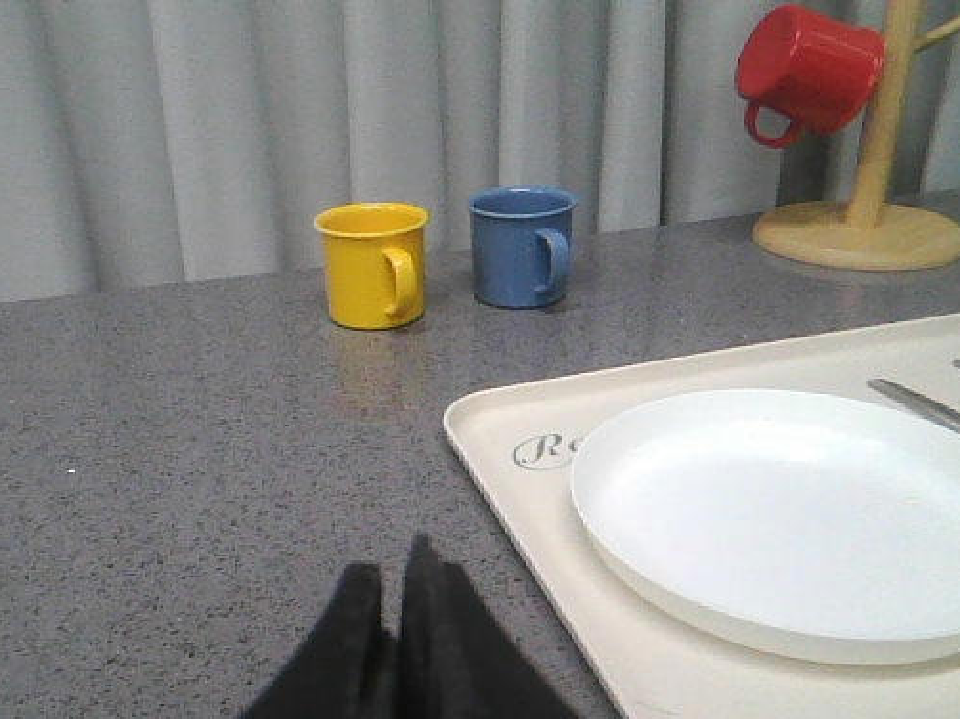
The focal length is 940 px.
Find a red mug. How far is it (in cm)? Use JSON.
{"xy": [809, 65], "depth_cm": 63.7}
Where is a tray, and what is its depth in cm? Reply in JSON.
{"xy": [733, 716], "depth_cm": 31.0}
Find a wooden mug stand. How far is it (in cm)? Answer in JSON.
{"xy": [869, 234], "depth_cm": 72.5}
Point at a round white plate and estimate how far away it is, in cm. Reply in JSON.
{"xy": [800, 524], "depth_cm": 40.1}
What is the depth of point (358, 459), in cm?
47.6
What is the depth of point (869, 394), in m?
0.510
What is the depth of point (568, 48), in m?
0.741
